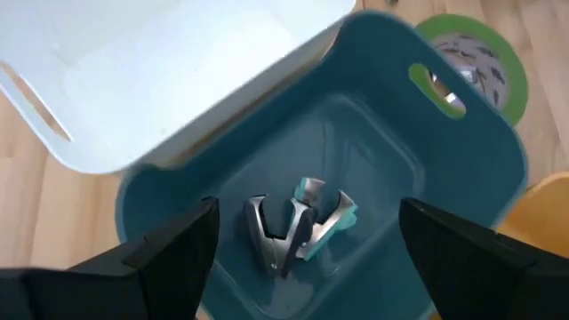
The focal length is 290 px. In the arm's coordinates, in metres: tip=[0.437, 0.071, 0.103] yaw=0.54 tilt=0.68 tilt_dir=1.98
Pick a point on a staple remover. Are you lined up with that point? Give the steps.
Staple remover: pixel (298, 226)
Going straight down, the gripper lands at: (289, 232)
Gap right in the image ≈ 0.005 m
Gap up in the image ≈ 0.004 m
Image right, in the arm's axes = (cos(yaw), sin(yaw)) = (cos(0.54), sin(0.54)) = (0.858, 0.514)
Image up, in the arm's axes = (-sin(yaw), cos(yaw)) = (-0.514, 0.858)
Move = gap right × image right + gap up × image up = 0.005 × (0.858, 0.514) + 0.004 × (-0.514, 0.858) = (0.002, 0.006) m
Target = tip + move = (0.437, 0.071) + (0.002, 0.006) = (0.439, 0.077) m
Distance to move = √(0.002² + 0.006²) = 0.006 m
Lined up (within 0.02 m)? 0.006 < 0.02, so yes
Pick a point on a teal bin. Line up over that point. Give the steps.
Teal bin: pixel (462, 169)
Going straight down, the gripper lands at: (289, 232)
Gap right in the image ≈ 0.120 m
Gap up in the image ≈ 0.043 m
Image right, in the arm's axes = (cos(yaw), sin(yaw)) = (cos(0.54), sin(0.54)) = (0.858, 0.514)
Image up, in the arm's axes = (-sin(yaw), cos(yaw)) = (-0.514, 0.858)
Move = gap right × image right + gap up × image up = 0.120 × (0.858, 0.514) + 0.043 × (-0.514, 0.858) = (0.081, 0.099) m
Target = tip + move = (0.437, 0.071) + (0.081, 0.099) = (0.518, 0.170) m
Distance to move = √(0.081² + 0.099²) = 0.128 m
Lined up already (within 0.02 m)? 0.128 ≥ 0.02, so no
